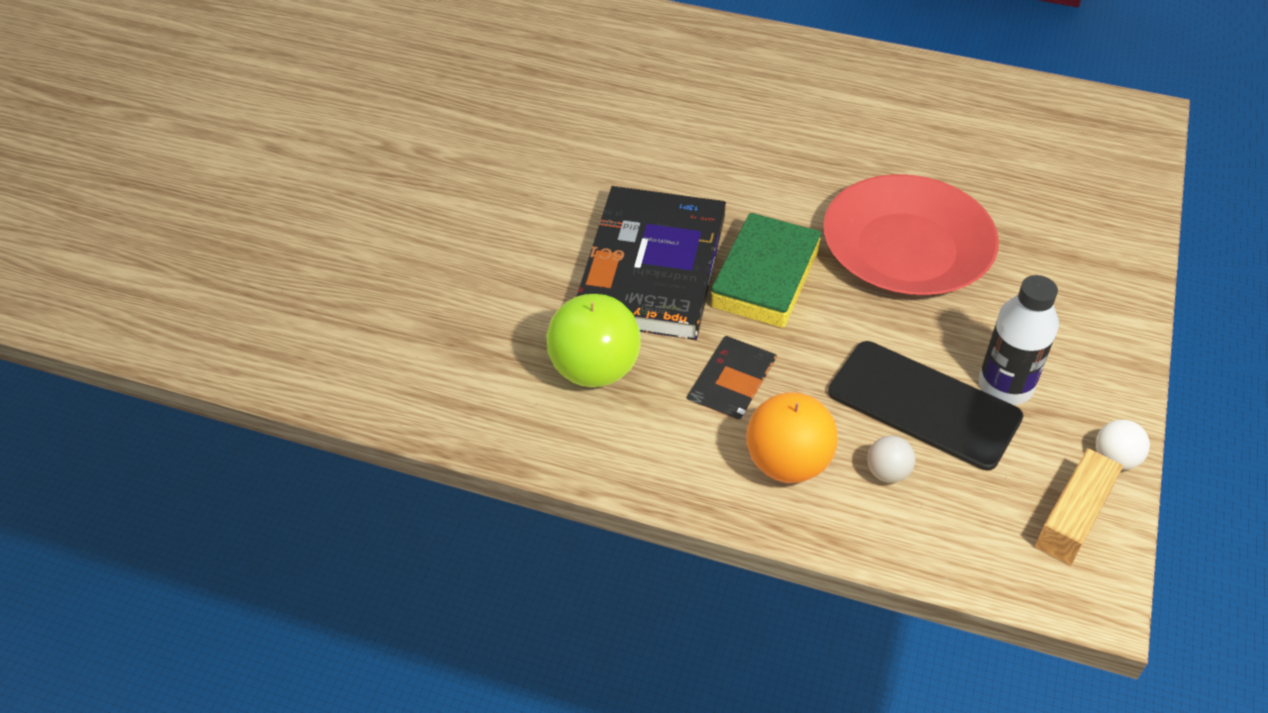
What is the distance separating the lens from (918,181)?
4.288 ft

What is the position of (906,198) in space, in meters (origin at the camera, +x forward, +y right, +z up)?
(1.306, 0.279, 0.161)

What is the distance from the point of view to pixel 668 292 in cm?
120.6

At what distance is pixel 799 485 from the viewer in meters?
1.087

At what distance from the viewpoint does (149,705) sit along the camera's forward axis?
1.635 meters

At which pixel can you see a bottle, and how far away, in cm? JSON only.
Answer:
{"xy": [1020, 342], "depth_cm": 108.4}

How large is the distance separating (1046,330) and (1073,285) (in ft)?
0.617

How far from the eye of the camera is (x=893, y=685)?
65.10 inches

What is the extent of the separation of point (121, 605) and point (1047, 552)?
1.251m

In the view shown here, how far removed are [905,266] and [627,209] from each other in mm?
280

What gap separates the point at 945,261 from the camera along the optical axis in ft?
4.123

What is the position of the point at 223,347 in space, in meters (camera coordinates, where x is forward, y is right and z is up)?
(1.188, -0.381, 0.009)

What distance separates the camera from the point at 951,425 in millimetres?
1119

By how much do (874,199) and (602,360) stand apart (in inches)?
14.69

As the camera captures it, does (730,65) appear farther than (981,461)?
Yes

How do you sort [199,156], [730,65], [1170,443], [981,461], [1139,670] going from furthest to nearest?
[1170,443] > [730,65] > [199,156] > [981,461] > [1139,670]

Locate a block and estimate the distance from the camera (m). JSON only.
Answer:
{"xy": [1079, 506], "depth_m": 1.031}

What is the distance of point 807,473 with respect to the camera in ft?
3.457

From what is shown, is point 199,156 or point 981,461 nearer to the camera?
point 981,461
